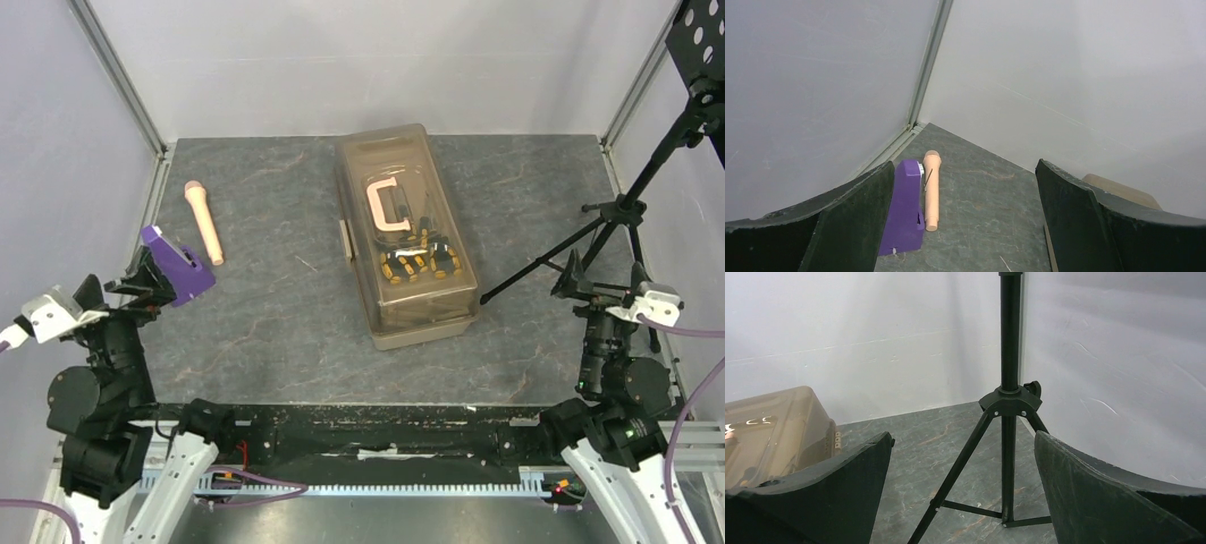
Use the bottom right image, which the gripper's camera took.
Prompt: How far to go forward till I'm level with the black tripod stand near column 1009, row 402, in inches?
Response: approximately 4 in

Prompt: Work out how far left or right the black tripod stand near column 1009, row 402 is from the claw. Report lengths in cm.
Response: 5 cm right

